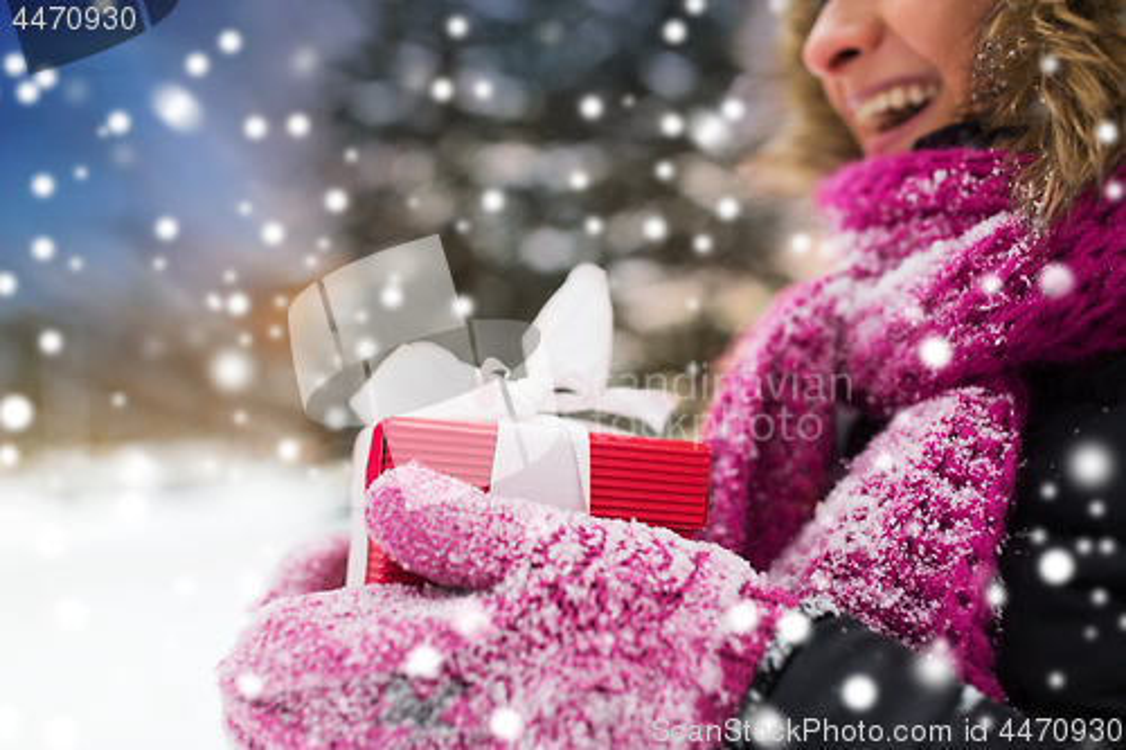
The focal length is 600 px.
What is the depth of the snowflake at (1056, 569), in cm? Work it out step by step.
Opposite edges: (1037, 566), (1076, 566)
Physical span ≈ 2.3 cm
Apparent span = 1076 - 1037 = 39 px
Depth = focal length · physical span / apparent span = 600 · 2.3 / 39 = 35.4 cm
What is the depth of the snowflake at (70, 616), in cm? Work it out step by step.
Opposite edges: (52, 613), (87, 613)
Physical span ≈ 4.0 cm
Apparent span = 87 - 52 = 35 px
Depth = focal length · physical span / apparent span = 600 · 4.0 / 35 = 68.6 cm
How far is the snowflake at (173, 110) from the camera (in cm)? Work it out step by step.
Opposite edges: (153, 107), (199, 107)
Physical span ≈ 5.1 cm
Apparent span = 199 - 153 = 46 px
Depth = focal length · physical span / apparent span = 600 · 5.1 / 46 = 66.5 cm
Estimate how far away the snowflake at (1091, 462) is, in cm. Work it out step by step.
Opposite edges: (1091, 442), (1091, 487)
Physical span ≈ 2.7 cm
Apparent span = 487 - 442 = 45 px
Depth = focal length · physical span / apparent span = 600 · 2.7 / 45 = 36.0 cm
